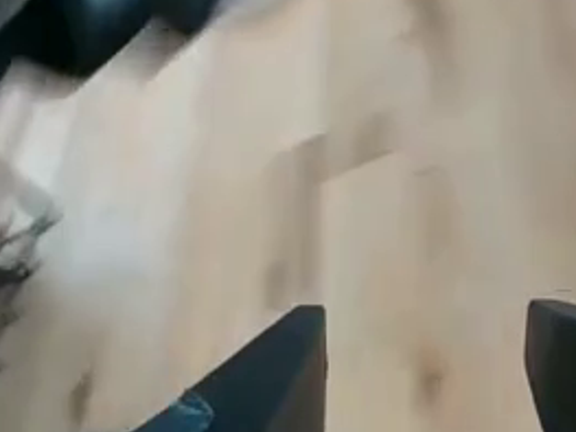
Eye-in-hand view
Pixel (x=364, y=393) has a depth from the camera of 27 cm.
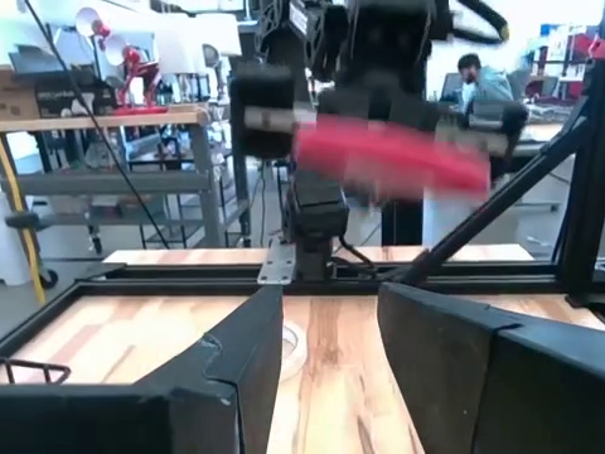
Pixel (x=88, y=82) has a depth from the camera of 209 cm.
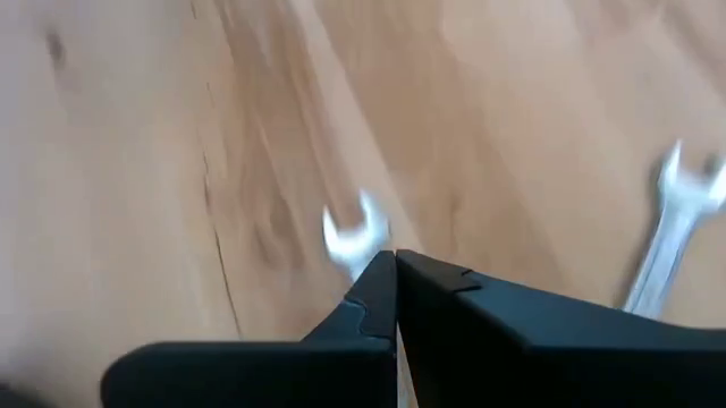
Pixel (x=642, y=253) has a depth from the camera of 14 cm.
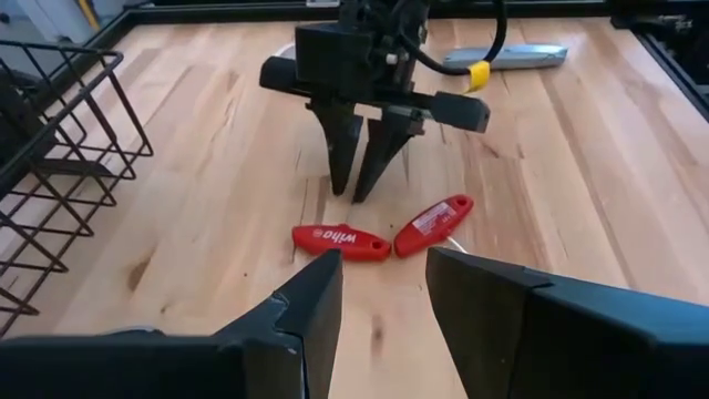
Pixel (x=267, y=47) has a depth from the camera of 50 cm.
